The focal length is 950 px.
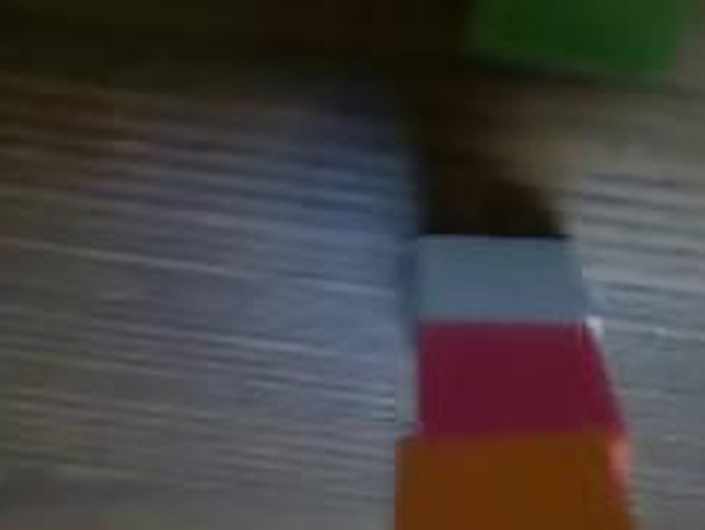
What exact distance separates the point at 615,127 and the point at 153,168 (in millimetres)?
76

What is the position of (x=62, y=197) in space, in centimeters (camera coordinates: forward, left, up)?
(16.0, 4.9, 1.1)

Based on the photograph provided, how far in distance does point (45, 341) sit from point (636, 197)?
0.11m

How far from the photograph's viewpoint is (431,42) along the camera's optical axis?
14.6 cm

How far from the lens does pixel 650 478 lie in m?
0.18

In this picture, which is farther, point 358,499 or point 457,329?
point 358,499

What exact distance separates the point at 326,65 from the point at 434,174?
0.03 meters

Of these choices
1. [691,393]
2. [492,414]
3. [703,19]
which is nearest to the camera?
[492,414]

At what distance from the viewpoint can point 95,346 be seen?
173mm

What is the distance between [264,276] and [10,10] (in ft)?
0.20

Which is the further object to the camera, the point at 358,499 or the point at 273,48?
the point at 358,499

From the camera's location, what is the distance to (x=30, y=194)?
160mm

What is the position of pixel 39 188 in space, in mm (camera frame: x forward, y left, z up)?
(160, 52, 13)

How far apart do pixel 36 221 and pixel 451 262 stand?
71 mm

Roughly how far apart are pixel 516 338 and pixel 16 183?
87 millimetres

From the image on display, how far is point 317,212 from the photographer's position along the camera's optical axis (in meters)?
0.16

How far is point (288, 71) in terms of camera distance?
14.9 centimetres

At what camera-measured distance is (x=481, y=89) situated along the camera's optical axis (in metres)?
0.15

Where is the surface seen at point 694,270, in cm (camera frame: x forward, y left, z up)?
(16.1, -5.8, -0.1)

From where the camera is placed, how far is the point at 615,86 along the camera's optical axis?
147 mm

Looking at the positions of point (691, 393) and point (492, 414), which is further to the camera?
point (691, 393)

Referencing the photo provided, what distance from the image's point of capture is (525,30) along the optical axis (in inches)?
4.67

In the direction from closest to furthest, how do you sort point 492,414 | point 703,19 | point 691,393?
1. point 492,414
2. point 703,19
3. point 691,393
